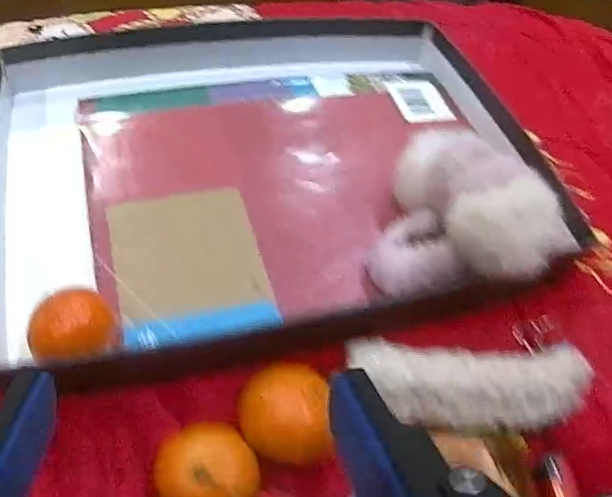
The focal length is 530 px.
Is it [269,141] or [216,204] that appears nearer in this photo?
[216,204]

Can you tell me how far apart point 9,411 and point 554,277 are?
0.881 ft

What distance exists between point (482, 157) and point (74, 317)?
19.6 cm

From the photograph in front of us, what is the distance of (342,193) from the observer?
0.950 ft

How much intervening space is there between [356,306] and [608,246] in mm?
208

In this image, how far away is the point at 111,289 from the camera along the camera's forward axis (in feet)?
0.755

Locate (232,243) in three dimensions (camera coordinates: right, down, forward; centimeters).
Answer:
(-3.6, -0.2, 25.7)

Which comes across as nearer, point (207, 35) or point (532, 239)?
point (532, 239)

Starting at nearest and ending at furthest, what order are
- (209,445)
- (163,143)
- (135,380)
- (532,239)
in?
(209,445) → (135,380) → (532,239) → (163,143)

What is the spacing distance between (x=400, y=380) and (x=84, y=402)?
13.1 centimetres

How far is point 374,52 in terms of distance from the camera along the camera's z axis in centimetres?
36.7

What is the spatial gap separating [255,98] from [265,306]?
0.145 m

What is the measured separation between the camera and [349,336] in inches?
8.79

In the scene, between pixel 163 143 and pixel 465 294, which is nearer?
pixel 465 294

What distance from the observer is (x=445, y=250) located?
0.243 m

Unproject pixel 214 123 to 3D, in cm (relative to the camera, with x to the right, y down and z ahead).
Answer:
(-5.3, -7.3, 30.3)

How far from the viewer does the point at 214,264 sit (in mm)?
249

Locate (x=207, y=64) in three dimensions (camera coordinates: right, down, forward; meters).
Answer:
(-0.061, -0.120, 0.328)

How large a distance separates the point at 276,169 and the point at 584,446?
21.9cm

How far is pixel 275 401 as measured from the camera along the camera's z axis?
0.622 ft

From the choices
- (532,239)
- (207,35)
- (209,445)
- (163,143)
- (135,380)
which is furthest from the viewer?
(207,35)

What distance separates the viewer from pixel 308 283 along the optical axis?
252 mm

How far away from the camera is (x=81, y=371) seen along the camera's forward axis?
0.184 metres
